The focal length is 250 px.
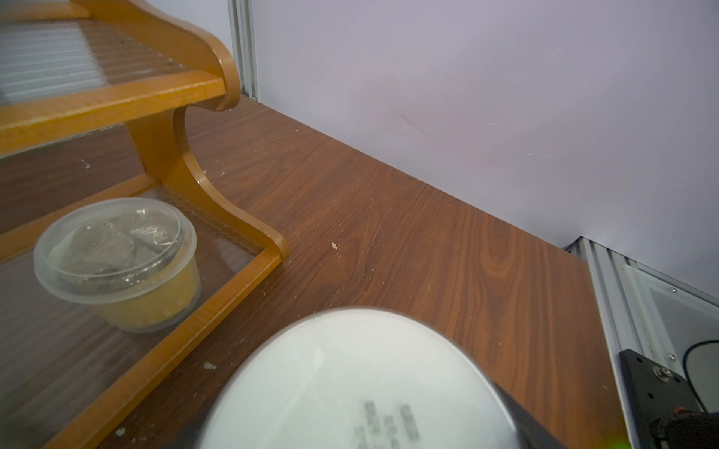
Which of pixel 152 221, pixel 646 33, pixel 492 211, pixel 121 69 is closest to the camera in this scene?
pixel 121 69

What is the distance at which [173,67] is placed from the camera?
0.518 feet

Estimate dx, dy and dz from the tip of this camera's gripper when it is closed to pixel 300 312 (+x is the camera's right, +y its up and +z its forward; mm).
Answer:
(-56, -12, 144)

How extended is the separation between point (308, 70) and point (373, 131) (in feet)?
0.545

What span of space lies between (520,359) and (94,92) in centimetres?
36.6

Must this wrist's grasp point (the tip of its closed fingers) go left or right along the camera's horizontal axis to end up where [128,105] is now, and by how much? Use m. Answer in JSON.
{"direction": "left", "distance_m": 0.110}

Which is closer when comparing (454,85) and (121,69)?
(121,69)

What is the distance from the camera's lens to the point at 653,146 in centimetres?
31.8

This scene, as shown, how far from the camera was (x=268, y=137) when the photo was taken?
16.49 inches

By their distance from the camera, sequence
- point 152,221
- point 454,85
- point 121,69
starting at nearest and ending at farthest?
point 121,69 < point 152,221 < point 454,85

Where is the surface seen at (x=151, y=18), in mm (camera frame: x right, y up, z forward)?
(-130, 131, 158)

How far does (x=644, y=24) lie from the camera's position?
0.273 m

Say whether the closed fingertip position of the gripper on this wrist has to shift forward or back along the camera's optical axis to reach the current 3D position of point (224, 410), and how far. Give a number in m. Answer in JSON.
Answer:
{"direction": "back", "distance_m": 0.034}

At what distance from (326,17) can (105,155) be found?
0.376 meters

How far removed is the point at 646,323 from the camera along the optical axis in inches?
12.56

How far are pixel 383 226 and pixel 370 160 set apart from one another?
152mm

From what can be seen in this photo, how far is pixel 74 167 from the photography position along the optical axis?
0.967ft

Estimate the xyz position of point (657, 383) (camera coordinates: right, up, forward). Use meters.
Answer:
(0.315, -0.138, 0.265)

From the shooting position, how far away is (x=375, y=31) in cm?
39.7

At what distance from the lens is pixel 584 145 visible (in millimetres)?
350

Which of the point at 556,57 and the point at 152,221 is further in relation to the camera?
the point at 556,57

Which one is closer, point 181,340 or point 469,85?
point 181,340

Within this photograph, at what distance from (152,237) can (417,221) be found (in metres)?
0.295

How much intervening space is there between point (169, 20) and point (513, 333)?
379 millimetres

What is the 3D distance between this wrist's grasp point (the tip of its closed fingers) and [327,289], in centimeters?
17.0

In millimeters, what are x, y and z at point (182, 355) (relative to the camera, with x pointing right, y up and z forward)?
(-128, -76, 182)

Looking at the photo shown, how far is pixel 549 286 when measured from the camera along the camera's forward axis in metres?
0.334
